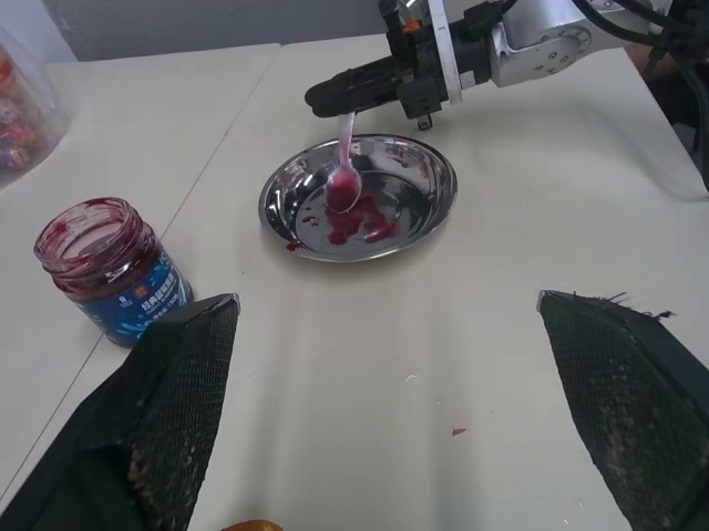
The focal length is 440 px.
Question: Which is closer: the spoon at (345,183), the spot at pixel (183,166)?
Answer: Should be the spoon at (345,183).

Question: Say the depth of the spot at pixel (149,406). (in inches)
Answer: Roughly 2.4 in from the viewpoint.

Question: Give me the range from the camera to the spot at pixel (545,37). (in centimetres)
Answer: Roughly 28.0 cm from the viewpoint.

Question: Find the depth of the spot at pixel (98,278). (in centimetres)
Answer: 22.3 cm.

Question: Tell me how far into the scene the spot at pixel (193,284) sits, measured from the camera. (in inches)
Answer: The spot at pixel (193,284) sits about 11.9 in away.

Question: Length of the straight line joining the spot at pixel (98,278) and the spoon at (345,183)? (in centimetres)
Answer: 17.0 cm or so.

